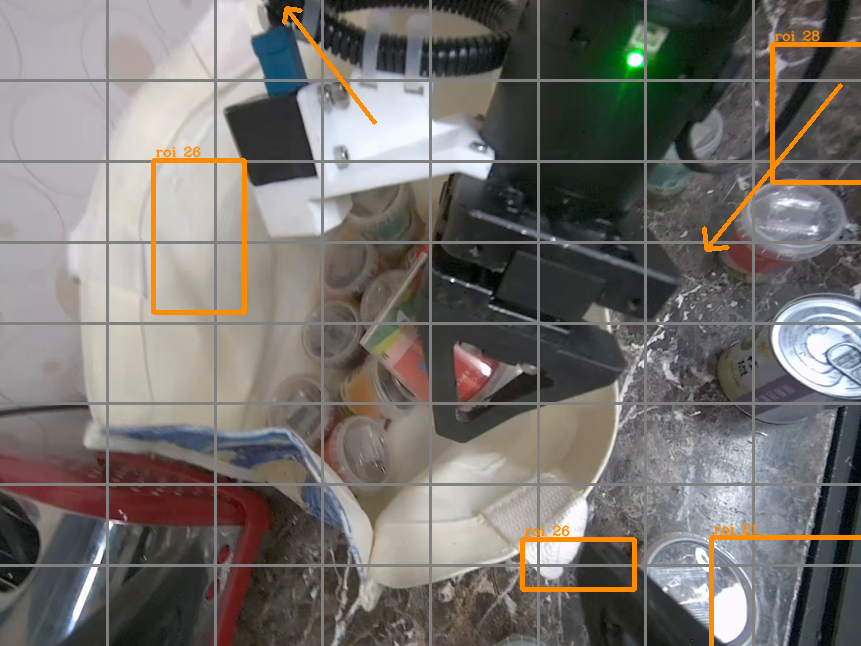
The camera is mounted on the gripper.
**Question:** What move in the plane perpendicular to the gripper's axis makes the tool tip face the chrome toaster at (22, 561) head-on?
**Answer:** 26 centimetres to the left, then 16 centimetres down

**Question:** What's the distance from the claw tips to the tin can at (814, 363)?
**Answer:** roughly 35 centimetres

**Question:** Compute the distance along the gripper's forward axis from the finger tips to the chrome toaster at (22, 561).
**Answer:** roughly 11 centimetres

